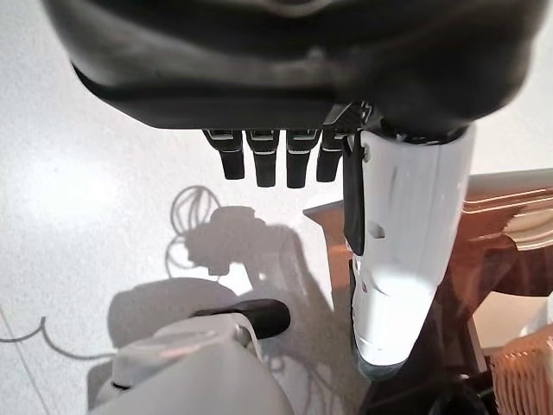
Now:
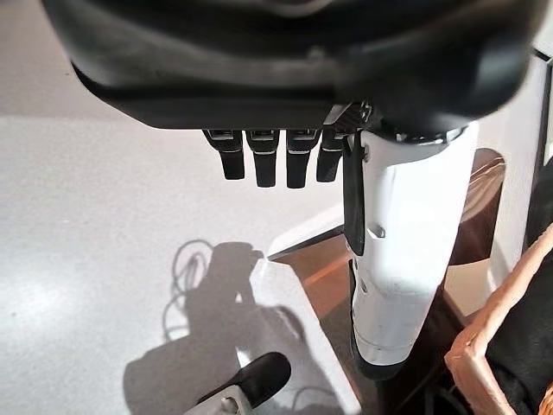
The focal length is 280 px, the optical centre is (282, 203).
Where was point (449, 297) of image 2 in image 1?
[473, 326]
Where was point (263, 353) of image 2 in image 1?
[267, 295]
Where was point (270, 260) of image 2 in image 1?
[304, 213]
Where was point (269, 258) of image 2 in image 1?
[304, 210]
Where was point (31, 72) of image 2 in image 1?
out of view
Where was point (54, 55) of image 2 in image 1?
out of view
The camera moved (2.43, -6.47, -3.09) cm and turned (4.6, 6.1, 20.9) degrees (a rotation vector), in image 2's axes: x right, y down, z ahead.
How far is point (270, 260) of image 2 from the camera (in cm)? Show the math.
In image 1: (304, 213)
Lens distortion: small
Without the rotation = (304, 213) rotated by (-4.6, -6.1, -20.9) degrees = (281, 232)
Shift in y = 232 - 260 = -28 px
Pixels from centre = 232 - 203 = 29 px
Depth = (focal length * move down - pixels from centre * move ahead) / shift = (280 * (-6.47) - 29 * (-3.09)) / (-28) = (-1811.6 - (-89.61)) / (-28) = -1721.99 / (-28) = 61.5 cm
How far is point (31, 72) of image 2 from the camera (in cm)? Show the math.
In image 1: out of view, so can't triangulate
Depth: about 70.1 cm
